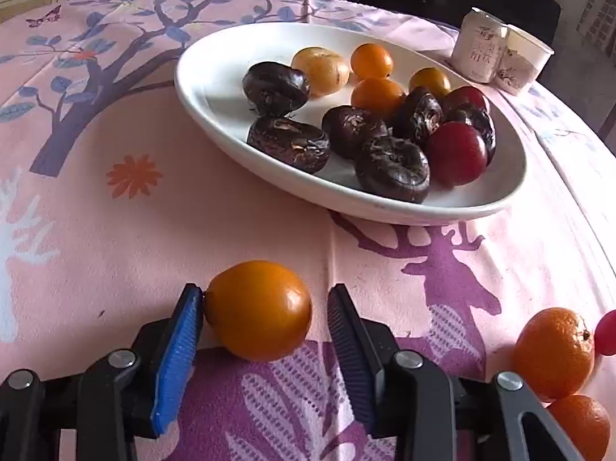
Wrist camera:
> Suppose the image is a map with north at the top. Is the paper cup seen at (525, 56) north of the red cherry tomato seen at (456, 150)?
Yes.
> If the paper cup were slid straight up to the top edge of the photo, would it still be in the right half?
Yes.
> If crop_x is updated from the yellow-orange tomato seen at (257, 306)'s center x to the paper cup's center x, does the crop move toward the left or right?
Right.
> Would light from a torch held at the yellow-orange tomato seen at (257, 306) have to travel left or right across the picture to reach the red cherry tomato seen at (456, 150)?
Right.
> If an object at the centre and the red cherry tomato seen at (456, 150) were listed from right to left, would the red cherry tomato seen at (456, 150) be listed before or after the centre object?
Before.
